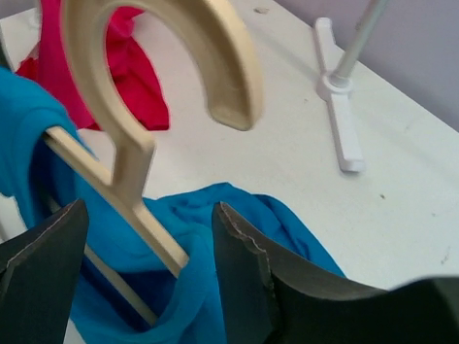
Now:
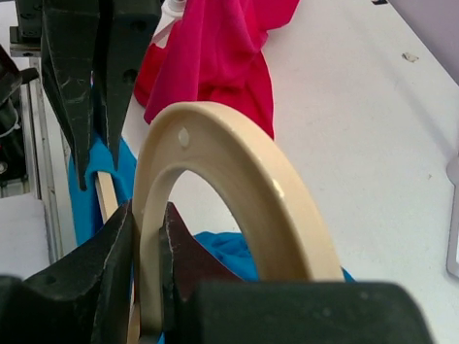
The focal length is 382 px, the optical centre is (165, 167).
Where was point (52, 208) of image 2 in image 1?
out of view
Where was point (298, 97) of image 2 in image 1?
[179, 69]
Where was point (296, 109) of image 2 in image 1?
[180, 79]
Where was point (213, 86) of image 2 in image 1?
hidden
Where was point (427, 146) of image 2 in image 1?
[296, 77]
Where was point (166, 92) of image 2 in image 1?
[51, 91]
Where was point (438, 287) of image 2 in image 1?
[338, 185]
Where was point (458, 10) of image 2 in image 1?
out of view
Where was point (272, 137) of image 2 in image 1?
[166, 109]
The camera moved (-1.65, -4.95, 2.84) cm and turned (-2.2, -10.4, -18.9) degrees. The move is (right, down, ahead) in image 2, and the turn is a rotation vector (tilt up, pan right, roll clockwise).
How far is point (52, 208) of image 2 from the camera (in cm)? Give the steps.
In image 1: out of view, so can't triangulate
Depth by eye ≈ 52.0 cm
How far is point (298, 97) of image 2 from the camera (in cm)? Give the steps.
In image 1: (179, 69)
Lens distortion: small
Without the rotation = (179, 69) rotated by (2.2, 10.4, 18.9) degrees = (284, 72)
Shift in y = 72 - 97 = -25 px
Pixels from centre = 72 - 167 = -95 px
Depth = (focal length · move down - pixels from centre · move ahead) / shift = (382 · (-4.95) - (-95) · 2.84) / (-25) = (-1890.9 - (-269.8)) / (-25) = -1621.1 / (-25) = 64.8 cm
